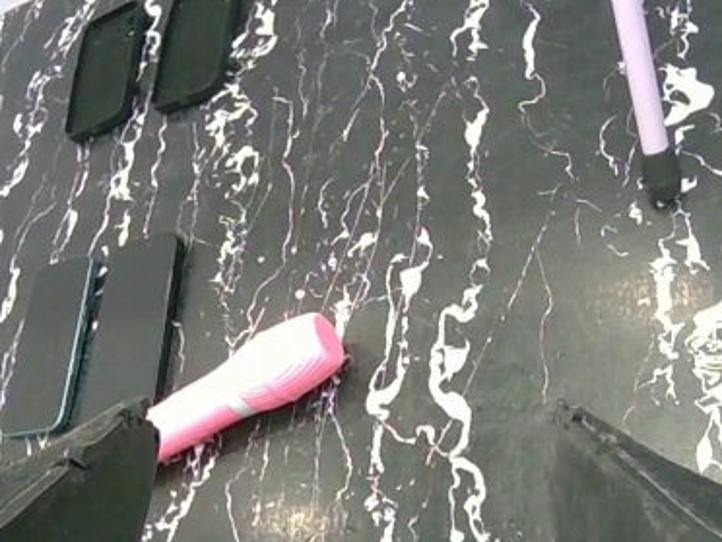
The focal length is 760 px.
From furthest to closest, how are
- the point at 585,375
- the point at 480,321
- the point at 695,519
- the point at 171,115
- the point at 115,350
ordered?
the point at 171,115 > the point at 115,350 > the point at 480,321 > the point at 585,375 > the point at 695,519

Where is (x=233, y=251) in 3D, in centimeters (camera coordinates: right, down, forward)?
(-9.2, -1.3, 55.0)

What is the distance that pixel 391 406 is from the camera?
432 mm

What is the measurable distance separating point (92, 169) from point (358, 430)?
391 mm

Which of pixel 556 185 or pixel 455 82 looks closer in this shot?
pixel 556 185

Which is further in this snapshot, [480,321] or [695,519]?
[480,321]

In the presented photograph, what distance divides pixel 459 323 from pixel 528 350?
0.046 m

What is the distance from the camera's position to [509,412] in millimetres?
397

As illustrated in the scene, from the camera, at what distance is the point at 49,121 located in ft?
2.494

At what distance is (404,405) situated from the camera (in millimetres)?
428

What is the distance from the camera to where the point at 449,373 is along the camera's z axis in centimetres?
42.4

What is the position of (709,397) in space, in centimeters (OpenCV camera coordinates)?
(16.3, 5.9, 35.4)

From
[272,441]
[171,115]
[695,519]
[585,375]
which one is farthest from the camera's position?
[171,115]

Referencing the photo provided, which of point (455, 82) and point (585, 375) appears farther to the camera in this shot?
point (455, 82)

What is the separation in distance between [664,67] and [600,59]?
1.57 inches

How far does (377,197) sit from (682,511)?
426 millimetres

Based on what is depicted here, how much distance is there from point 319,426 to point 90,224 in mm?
315

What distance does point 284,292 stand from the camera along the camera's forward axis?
51.0 cm

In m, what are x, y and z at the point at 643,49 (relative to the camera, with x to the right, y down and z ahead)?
(0.137, -0.107, 0.376)

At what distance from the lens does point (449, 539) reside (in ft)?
1.249

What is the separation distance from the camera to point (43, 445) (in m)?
0.555

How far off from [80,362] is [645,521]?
0.542m

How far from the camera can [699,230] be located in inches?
15.49
